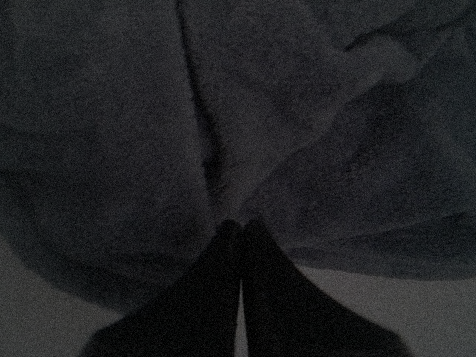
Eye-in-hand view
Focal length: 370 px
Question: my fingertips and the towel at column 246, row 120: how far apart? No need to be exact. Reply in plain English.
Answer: I estimate 6 cm.

